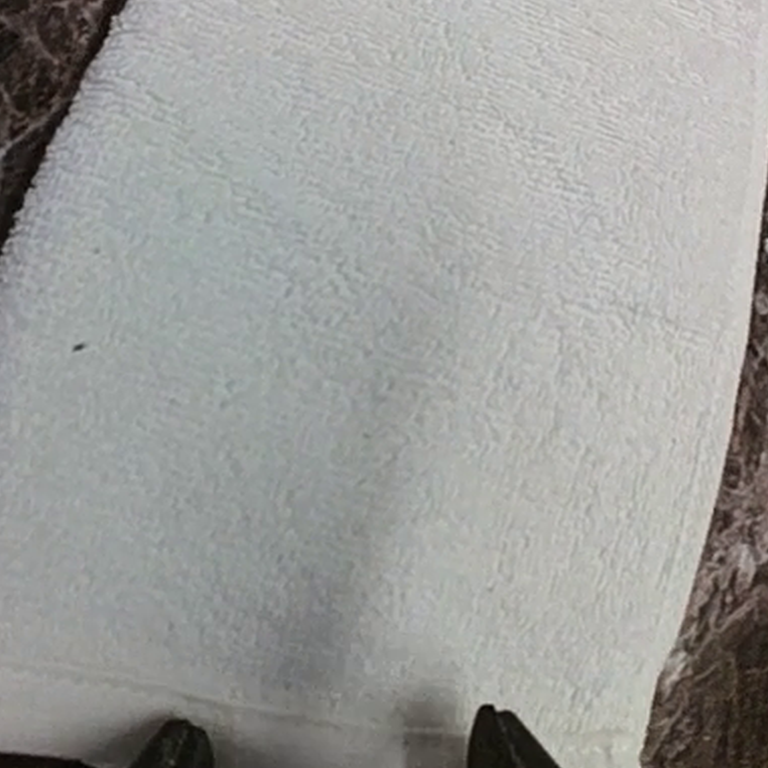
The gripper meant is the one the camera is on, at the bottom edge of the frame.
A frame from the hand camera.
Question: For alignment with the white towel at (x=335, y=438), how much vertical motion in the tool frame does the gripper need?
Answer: A correction of 1.5 inches up.

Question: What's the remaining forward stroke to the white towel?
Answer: Approximately 1.0 inches.

